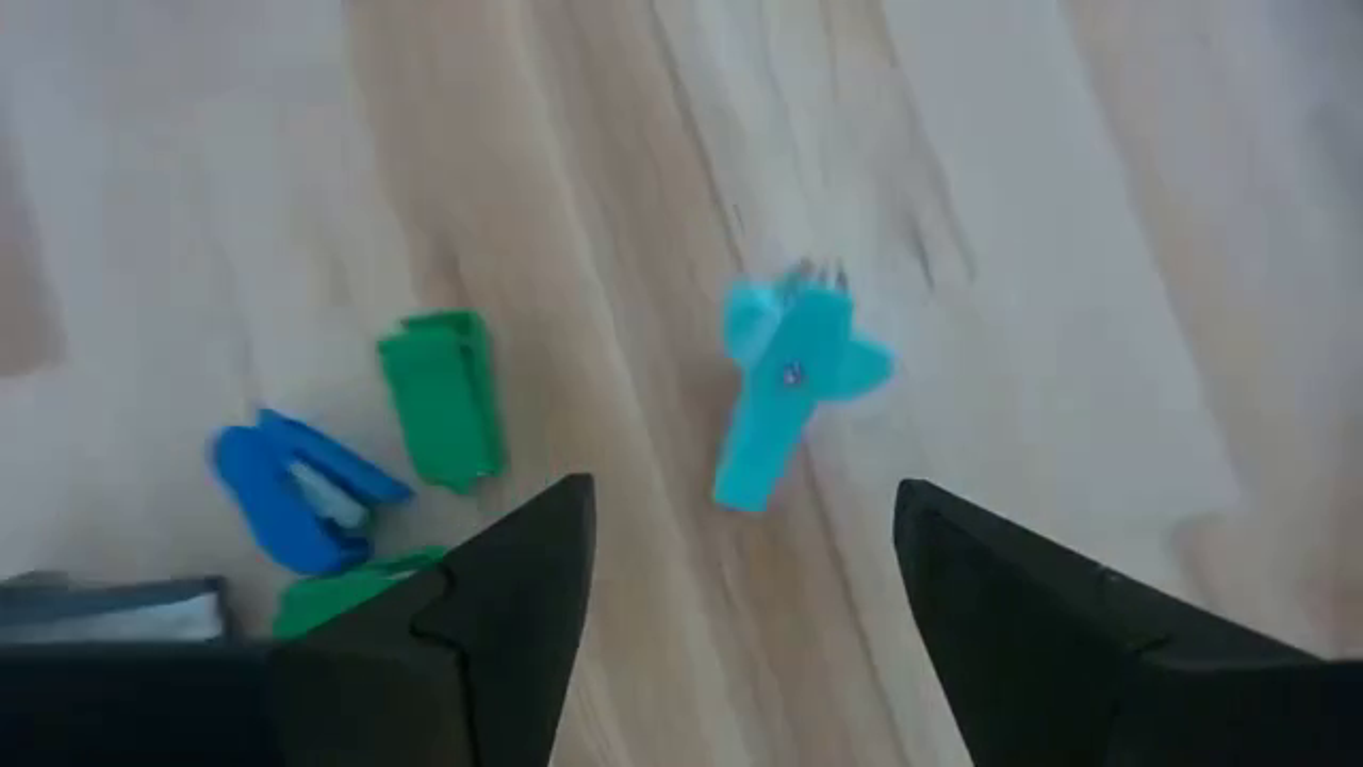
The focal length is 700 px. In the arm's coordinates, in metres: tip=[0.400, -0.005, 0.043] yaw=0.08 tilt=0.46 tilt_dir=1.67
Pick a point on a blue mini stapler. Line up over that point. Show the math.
Blue mini stapler: at (305, 486)
Going straight down, the gripper lands at: (736, 492)
Gap right in the picture ≈ -0.094 m
Gap up in the picture ≈ 0.001 m
Picture right, in the arm's axes = (cos(yaw), sin(yaw)) = (cos(0.08), sin(0.08)) = (0.997, 0.080)
Picture up, in the arm's axes = (-sin(yaw), cos(yaw)) = (-0.080, 0.997)
Move = gap right × picture right + gap up × picture up = -0.094 × (0.997, 0.080) + 0.001 × (-0.080, 0.997) = (-0.094, -0.007) m
New position = tip + move = (0.400, -0.005) + (-0.094, -0.007) = (0.306, -0.012) m
Distance to move = √((-0.094)² + (-0.007)²) = 0.094 m
Lined up before moving (within 0.02 m)? 0.094 ≥ 0.02, so no
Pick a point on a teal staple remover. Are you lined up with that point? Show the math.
Teal staple remover: at (812, 363)
Going straight down, the gripper lands at: (736, 492)
Gap right in the picture ≈ 0.014 m
Gap up in the picture ≈ 0.025 m
Picture right, in the arm's axes = (cos(yaw), sin(yaw)) = (cos(0.08), sin(0.08)) = (0.997, 0.080)
Picture up, in the arm's axes = (-sin(yaw), cos(yaw)) = (-0.080, 0.997)
Move = gap right × picture right + gap up × picture up = 0.014 × (0.997, 0.080) + 0.025 × (-0.080, 0.997) = (0.012, 0.026) m
New position = tip + move = (0.400, -0.005) + (0.012, 0.026) = (0.412, 0.021) m
Distance to move = √(0.012² + 0.026²) = 0.029 m
Lined up (within 0.02 m)? 0.029 ≥ 0.02, so no
